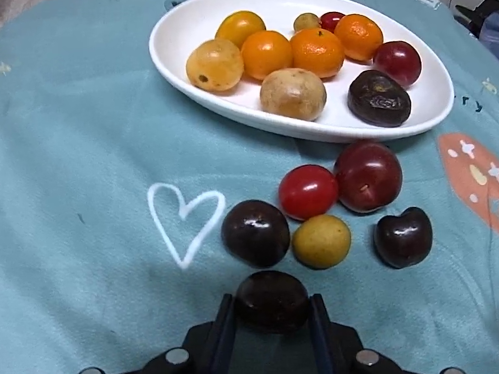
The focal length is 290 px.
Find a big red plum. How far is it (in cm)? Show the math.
Position in the image: (368, 176)
Edges: (362, 141), (374, 210)
Size in the image = sqrt((374 - 362)^2 + (210 - 141)^2) = 70 px
True size: about 3.6 cm
Distance from the camera = focal length * true size / size in the image = 290 * 3.6 / 70 = 14.9 cm
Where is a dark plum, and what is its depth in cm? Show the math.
Position in the image: (255, 233)
Edges: (226, 215), (287, 251)
Size in the image = sqrt((287 - 226)^2 + (251 - 215)^2) = 71 px
True size: about 3.2 cm
Distance from the camera = focal length * true size / size in the image = 290 * 3.2 / 71 = 13.1 cm
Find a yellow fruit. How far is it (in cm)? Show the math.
Position in the image: (321, 242)
Edges: (293, 252), (350, 233)
Size in the image = sqrt((350 - 293)^2 + (252 - 233)^2) = 60 px
True size: about 2.8 cm
Distance from the camera = focal length * true size / size in the image = 290 * 2.8 / 60 = 13.5 cm
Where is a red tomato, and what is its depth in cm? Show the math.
Position in the image: (308, 192)
Edges: (279, 202), (337, 180)
Size in the image = sqrt((337 - 279)^2 + (202 - 180)^2) = 62 px
True size: about 3.1 cm
Distance from the camera = focal length * true size / size in the image = 290 * 3.1 / 62 = 14.5 cm
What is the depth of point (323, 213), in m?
0.145
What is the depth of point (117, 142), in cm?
16.4
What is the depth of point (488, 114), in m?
0.221
